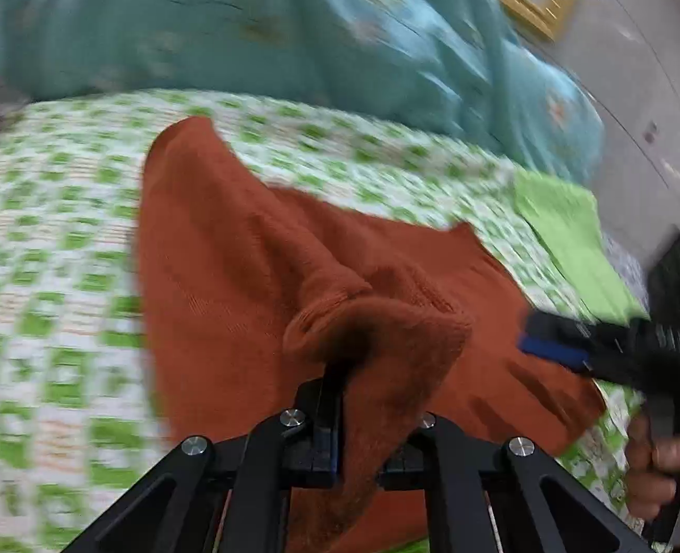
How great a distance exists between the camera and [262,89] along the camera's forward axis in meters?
0.394

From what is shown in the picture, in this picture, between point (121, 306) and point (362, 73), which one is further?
point (362, 73)

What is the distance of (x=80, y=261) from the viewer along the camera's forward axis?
20.7 cm

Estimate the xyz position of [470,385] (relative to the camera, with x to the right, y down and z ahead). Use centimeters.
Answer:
(9.3, 7.9, 20.9)

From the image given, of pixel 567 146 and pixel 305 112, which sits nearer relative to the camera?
pixel 305 112

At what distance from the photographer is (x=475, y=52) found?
0.425 metres

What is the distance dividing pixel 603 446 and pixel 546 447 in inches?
3.30

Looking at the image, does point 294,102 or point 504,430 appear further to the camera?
point 294,102

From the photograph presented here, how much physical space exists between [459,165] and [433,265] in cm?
26.5

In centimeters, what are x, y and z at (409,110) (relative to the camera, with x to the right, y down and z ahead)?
(10.8, -26.3, 45.7)

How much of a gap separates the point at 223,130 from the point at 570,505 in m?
0.445

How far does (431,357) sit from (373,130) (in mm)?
429

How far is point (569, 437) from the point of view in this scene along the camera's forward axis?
19.1 centimetres

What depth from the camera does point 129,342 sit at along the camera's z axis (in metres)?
0.179

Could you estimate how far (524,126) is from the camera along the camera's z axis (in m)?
0.528

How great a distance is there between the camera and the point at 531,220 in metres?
0.504

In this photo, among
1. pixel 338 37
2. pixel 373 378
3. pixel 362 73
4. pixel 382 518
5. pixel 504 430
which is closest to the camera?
pixel 373 378

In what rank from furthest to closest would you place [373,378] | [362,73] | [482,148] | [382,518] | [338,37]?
1. [482,148]
2. [362,73]
3. [338,37]
4. [382,518]
5. [373,378]

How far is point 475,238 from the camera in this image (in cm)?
34.8

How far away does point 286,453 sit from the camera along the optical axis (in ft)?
0.230

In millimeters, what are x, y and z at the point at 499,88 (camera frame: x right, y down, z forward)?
(285, -343, 462)

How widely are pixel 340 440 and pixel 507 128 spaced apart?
0.631 m

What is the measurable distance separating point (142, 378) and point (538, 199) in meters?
0.683
